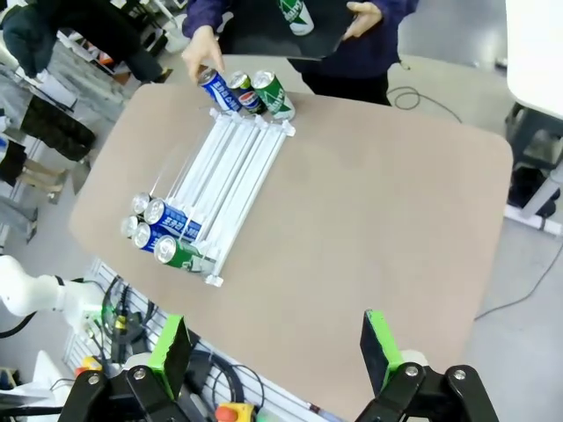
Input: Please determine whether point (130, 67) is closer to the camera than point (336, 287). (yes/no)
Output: No.
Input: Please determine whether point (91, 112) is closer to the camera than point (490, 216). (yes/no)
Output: No.
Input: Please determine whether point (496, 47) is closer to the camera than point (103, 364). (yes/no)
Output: No.
